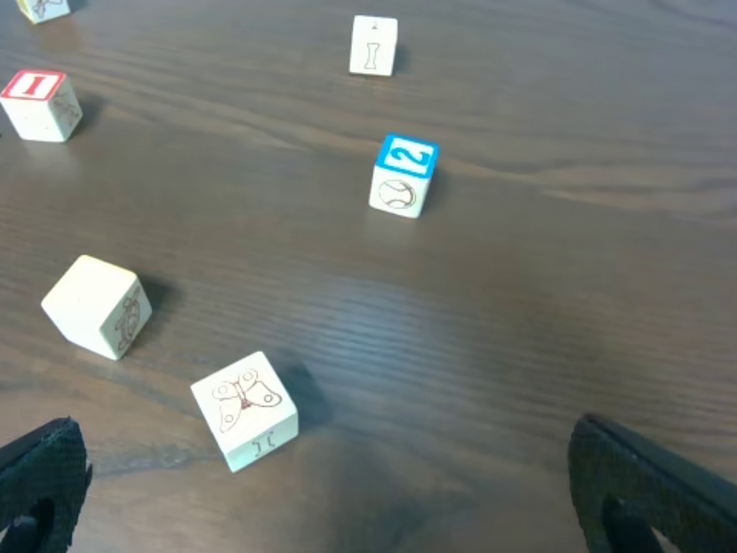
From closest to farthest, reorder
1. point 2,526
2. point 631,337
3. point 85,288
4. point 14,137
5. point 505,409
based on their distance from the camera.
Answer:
point 2,526 → point 85,288 → point 505,409 → point 631,337 → point 14,137

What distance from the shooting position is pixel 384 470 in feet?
0.654

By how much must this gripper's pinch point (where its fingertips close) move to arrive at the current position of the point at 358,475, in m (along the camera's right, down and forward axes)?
(0.005, 0.044, 0.103)

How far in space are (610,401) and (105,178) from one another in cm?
28.5

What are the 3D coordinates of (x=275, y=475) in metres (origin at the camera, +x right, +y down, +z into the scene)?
(-0.037, 0.078, 0.193)

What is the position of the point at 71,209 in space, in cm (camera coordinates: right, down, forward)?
(-16.4, -3.7, 25.9)

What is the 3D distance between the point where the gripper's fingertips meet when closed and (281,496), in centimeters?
10.9

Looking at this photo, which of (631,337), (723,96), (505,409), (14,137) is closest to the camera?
(505,409)

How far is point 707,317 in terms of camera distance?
26.2 centimetres

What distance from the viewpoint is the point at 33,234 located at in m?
0.246

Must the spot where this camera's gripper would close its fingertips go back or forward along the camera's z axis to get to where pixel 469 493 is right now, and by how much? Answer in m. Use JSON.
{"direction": "forward", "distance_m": 0.104}

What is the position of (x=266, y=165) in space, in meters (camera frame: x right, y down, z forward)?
(-0.062, -0.067, 0.294)

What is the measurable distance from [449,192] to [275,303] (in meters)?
0.124

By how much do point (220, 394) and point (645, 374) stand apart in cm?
18.9

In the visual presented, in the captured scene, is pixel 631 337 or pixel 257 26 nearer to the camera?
pixel 631 337

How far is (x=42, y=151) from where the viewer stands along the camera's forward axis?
0.926 ft

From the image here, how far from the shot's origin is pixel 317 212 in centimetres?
27.6

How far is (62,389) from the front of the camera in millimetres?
202

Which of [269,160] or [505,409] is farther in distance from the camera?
[269,160]

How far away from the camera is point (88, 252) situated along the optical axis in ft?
0.800

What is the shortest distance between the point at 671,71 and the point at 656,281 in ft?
0.705

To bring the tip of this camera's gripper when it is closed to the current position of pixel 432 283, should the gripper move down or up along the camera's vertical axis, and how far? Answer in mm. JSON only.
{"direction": "up", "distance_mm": 31}

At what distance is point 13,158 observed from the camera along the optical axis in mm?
276

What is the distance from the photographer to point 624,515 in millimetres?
82

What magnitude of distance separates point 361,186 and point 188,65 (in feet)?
0.557

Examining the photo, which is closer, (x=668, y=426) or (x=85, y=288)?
(x=85, y=288)

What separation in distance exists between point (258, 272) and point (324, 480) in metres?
0.105
